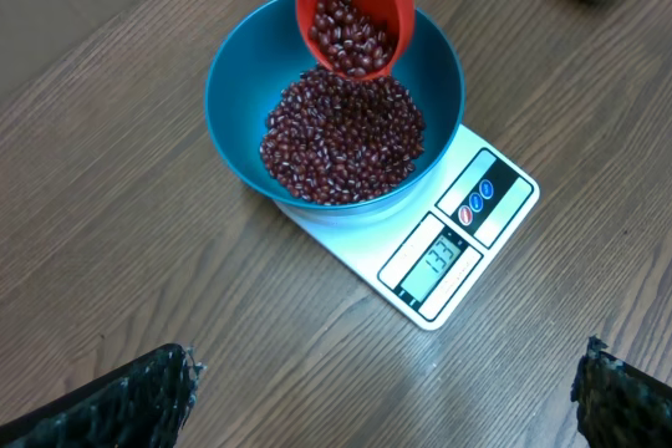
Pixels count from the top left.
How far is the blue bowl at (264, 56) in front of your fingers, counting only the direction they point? 25.2 centimeters
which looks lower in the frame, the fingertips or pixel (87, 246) the fingertips
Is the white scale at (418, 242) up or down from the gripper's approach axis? down
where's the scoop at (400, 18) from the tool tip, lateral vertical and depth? right by 0.6 centimeters, then up by 7.7 centimeters, then forward by 15.0 centimeters
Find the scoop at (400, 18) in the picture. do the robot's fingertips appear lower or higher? lower
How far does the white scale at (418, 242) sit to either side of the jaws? right by 2.3 centimeters
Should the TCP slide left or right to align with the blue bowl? left
